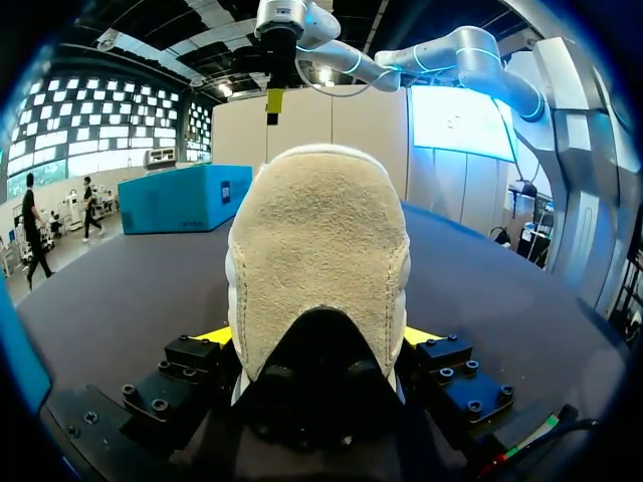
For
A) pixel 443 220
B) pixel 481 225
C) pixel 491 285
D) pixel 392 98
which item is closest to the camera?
pixel 491 285

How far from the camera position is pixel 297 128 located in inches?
84.52

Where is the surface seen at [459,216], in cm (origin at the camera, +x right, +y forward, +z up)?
(167.5, 213.0, 35.5)

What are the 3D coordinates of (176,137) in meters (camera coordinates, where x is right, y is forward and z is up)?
(-3.977, 4.330, 3.027)

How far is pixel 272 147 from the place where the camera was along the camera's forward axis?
2295 mm

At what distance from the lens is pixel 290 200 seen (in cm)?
7.0

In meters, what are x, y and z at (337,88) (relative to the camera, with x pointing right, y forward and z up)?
(0.192, 1.868, 1.730)

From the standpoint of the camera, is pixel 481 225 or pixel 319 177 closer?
pixel 319 177

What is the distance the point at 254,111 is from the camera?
7.082 feet

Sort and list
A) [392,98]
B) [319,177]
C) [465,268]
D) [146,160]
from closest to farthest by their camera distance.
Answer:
[319,177], [465,268], [392,98], [146,160]

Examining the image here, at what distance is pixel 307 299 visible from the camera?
6.9cm

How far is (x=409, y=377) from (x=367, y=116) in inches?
93.13

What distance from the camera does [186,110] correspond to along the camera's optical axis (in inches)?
169.37

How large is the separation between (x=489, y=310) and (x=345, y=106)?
2362mm

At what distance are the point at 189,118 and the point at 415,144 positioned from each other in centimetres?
608.6

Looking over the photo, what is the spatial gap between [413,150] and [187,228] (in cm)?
219.8

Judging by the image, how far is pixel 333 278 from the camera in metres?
0.069

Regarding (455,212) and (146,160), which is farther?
(146,160)

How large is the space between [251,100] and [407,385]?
2909 mm

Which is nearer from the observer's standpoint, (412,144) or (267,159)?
(412,144)

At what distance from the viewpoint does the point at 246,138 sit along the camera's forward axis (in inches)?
90.04

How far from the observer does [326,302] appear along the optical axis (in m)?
0.068

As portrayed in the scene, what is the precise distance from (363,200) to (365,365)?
5.5 centimetres
